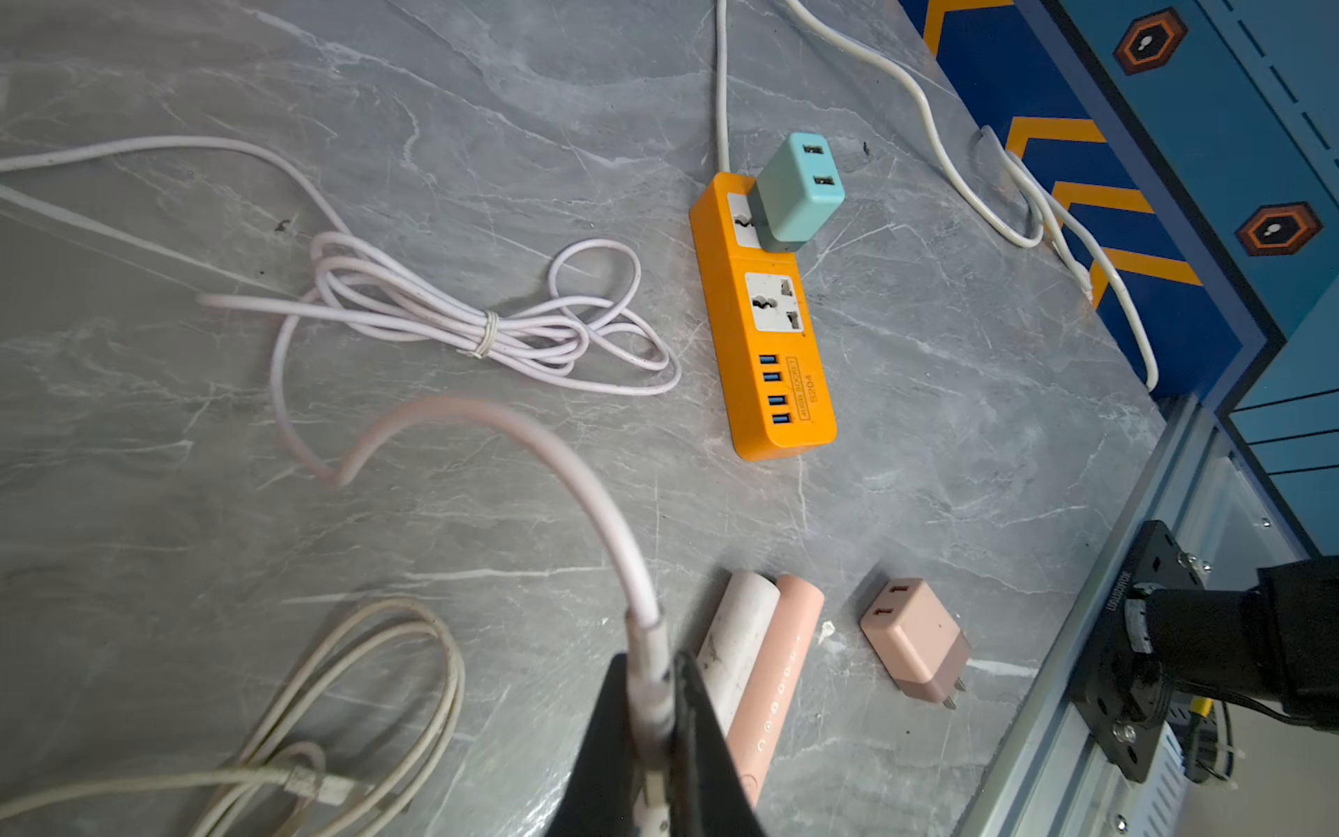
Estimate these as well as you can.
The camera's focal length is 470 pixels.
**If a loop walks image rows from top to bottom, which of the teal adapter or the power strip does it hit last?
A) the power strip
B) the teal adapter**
A

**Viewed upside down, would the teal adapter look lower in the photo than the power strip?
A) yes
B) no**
A

